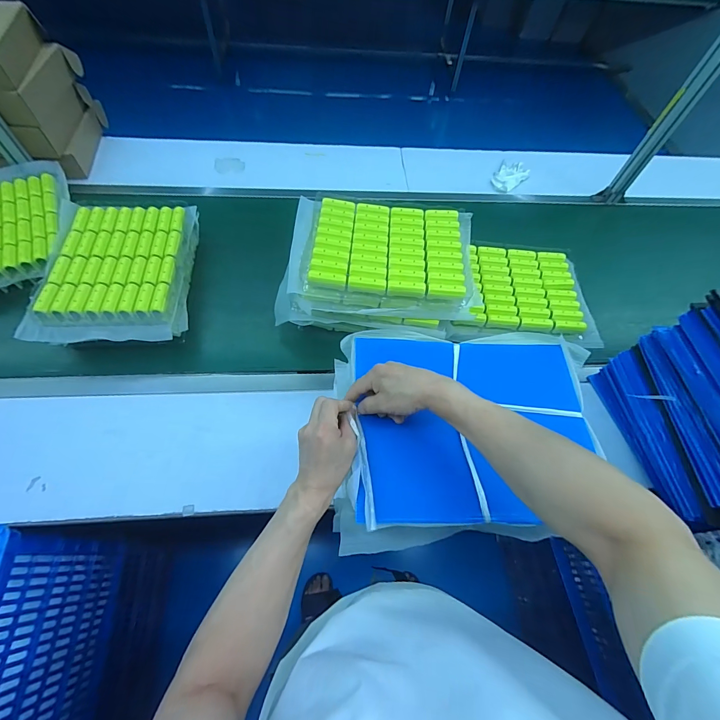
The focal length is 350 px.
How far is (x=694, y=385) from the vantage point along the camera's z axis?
626 millimetres

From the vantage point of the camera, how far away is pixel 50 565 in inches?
27.55

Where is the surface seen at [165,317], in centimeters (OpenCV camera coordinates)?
(-41.8, -9.2, 76.0)

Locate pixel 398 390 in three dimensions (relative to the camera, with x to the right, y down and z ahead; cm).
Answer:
(4.7, 3.8, 43.5)

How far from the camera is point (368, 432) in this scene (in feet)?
1.627

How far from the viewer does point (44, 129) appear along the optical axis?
3.157 ft

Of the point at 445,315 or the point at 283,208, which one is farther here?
the point at 283,208

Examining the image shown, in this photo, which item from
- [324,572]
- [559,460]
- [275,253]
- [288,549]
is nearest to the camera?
[559,460]

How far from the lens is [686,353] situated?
0.638 meters

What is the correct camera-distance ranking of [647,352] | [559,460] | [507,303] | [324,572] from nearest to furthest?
[559,460] < [647,352] < [507,303] < [324,572]

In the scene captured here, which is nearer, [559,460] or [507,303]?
[559,460]

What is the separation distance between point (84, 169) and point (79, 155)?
42mm

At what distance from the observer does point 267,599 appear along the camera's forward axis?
15.26 inches

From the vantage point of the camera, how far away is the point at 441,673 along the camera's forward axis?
264 mm

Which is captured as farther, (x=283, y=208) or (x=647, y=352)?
(x=283, y=208)

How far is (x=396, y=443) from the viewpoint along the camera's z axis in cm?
49.6

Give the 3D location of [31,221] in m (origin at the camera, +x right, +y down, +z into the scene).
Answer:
(-0.832, -0.351, 0.899)

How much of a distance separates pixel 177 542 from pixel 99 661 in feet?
1.211

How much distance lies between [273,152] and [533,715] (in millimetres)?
1420

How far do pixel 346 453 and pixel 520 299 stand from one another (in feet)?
2.164

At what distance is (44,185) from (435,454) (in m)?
1.229

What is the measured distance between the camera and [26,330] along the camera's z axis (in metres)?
0.732

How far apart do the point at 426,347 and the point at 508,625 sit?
1517 mm
